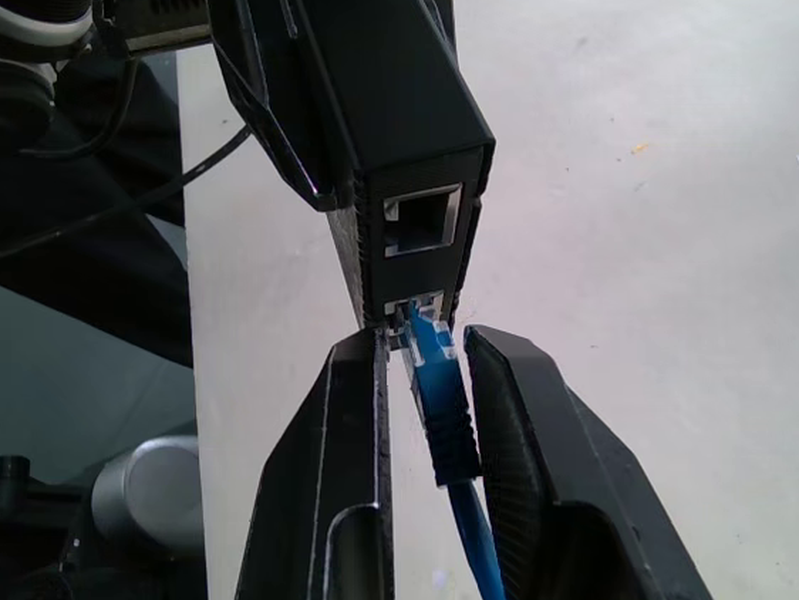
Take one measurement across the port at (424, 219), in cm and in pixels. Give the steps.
Actual size ~ 1.1 cm
Edges: (384, 228), (458, 213)
Size in pixels = sqrt((458 - 384)**2 + (228 - 213)**2) = 76 px
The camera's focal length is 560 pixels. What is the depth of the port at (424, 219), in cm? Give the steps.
Depth = focal length * actual size / size in pixels = 560 * 1.1 / 76 = 8.1 cm
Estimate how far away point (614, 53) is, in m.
0.28
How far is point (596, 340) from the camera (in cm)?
22.1
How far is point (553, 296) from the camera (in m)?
0.24
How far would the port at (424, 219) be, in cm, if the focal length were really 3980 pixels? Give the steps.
Depth = focal length * actual size / size in pixels = 3980 * 1.1 / 76 = 57.6 cm
